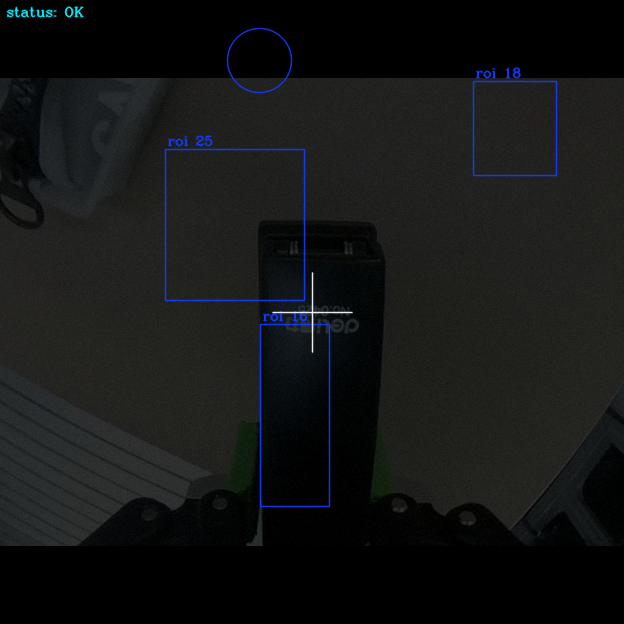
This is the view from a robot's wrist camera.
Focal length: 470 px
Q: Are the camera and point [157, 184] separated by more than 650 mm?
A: no
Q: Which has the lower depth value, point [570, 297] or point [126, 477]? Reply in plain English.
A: Should be point [570, 297].
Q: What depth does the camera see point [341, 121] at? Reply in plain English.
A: Around 304 mm.
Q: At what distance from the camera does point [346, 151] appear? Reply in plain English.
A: The depth is 310 mm.
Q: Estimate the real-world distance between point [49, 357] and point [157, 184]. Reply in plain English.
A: Close to 177 mm.
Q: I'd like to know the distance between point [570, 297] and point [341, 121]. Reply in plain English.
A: Best guess: 233 mm.
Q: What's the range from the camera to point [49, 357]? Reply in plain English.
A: The depth is 349 mm.
